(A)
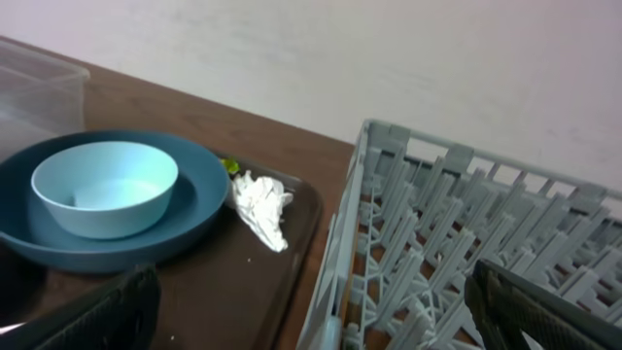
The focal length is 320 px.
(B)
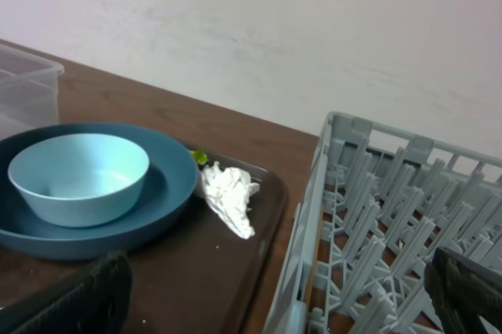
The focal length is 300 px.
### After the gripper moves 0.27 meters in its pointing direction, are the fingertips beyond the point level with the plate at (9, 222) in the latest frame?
Yes.

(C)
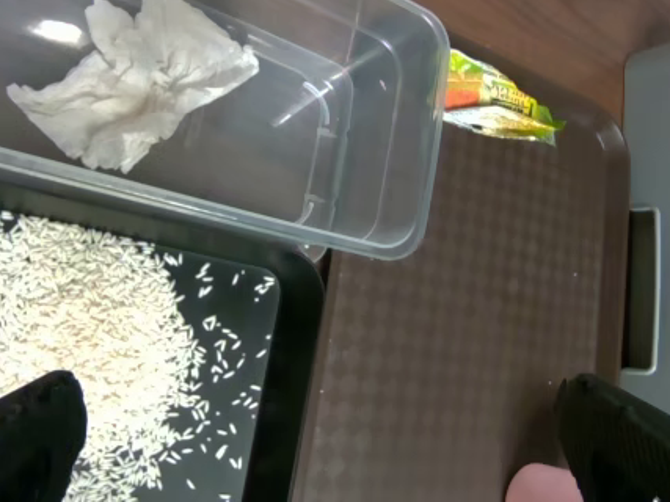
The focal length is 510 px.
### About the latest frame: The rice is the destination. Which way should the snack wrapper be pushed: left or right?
Left.

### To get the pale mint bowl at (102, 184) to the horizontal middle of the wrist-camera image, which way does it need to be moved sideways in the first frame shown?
Right.

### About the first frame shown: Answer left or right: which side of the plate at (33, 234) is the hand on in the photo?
Right.

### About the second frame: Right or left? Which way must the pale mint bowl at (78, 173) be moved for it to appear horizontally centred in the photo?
Right.

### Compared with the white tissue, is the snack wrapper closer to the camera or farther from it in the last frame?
Farther.

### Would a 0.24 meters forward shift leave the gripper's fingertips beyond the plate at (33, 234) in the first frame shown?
Yes.

